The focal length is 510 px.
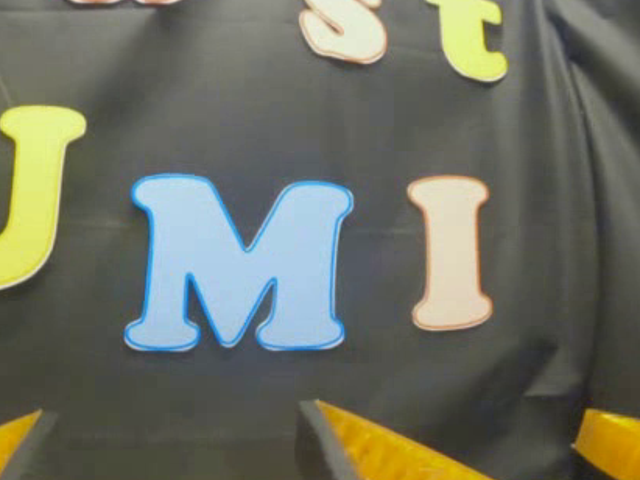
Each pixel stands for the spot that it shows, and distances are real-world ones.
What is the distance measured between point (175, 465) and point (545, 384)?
0.837 metres

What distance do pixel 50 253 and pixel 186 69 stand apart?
1.333 feet

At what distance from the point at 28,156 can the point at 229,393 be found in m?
0.547

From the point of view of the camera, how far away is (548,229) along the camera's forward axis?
1052mm

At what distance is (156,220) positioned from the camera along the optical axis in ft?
2.407

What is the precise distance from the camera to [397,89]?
0.923 meters

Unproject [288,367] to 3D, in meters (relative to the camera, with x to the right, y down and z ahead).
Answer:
(-0.044, 0.246, 0.831)

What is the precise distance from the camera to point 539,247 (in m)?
1.048

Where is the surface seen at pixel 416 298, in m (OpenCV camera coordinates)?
(0.186, 0.124, 0.926)

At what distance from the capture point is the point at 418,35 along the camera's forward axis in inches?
37.76

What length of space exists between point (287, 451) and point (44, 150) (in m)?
0.726

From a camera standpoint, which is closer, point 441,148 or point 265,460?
point 265,460

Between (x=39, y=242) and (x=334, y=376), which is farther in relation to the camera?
(x=334, y=376)

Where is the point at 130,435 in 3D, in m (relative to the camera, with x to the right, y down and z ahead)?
(-0.293, 0.383, 0.738)

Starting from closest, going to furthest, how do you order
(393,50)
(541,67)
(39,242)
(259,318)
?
(39,242) → (259,318) → (393,50) → (541,67)

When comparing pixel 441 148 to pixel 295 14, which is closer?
pixel 295 14

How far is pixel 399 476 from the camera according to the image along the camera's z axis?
0.375 ft

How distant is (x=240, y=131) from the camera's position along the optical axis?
79.2 cm

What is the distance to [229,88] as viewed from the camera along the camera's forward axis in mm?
784

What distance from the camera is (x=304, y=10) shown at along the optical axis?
85.1 cm

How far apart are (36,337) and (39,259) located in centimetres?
14.4

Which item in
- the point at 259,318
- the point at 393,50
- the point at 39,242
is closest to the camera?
the point at 39,242

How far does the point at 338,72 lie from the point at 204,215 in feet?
1.280
